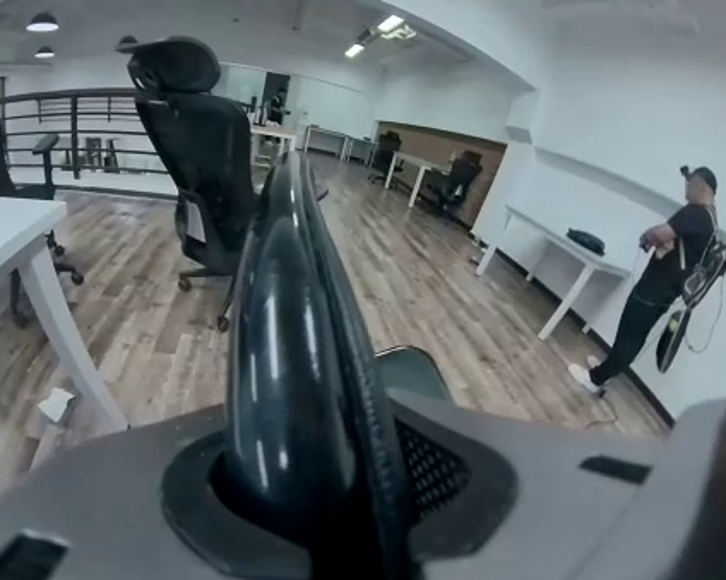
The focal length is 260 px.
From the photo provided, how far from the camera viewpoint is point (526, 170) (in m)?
3.034

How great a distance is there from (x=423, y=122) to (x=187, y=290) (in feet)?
18.776

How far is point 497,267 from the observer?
3158 millimetres

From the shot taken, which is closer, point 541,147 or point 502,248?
point 541,147

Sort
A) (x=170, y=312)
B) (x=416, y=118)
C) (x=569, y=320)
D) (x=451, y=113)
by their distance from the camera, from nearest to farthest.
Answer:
(x=170, y=312)
(x=569, y=320)
(x=451, y=113)
(x=416, y=118)

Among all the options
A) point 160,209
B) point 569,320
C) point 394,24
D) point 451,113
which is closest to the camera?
point 160,209

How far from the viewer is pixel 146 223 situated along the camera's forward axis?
169.7cm

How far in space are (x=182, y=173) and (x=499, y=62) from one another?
11.275ft

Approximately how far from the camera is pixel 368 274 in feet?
6.696

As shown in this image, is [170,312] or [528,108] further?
[528,108]

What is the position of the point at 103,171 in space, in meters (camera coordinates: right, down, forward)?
(-3.110, -1.371, 2.017)

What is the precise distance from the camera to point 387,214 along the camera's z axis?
11.970 ft

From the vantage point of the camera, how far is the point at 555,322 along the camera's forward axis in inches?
76.14

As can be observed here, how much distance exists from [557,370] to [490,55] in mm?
3197

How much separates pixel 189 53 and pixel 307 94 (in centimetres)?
662.3

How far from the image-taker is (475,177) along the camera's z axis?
12.554 feet

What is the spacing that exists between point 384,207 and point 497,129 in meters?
2.201

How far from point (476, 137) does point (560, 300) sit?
2881 millimetres

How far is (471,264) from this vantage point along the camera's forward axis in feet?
9.671

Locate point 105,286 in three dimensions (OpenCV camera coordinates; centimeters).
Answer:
(-145.5, 1.9, 106.4)

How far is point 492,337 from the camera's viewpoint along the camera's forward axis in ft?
6.035

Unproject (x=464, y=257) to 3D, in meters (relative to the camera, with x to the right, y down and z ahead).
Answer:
(1.245, -0.380, 3.077)

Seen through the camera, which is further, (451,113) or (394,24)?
(451,113)
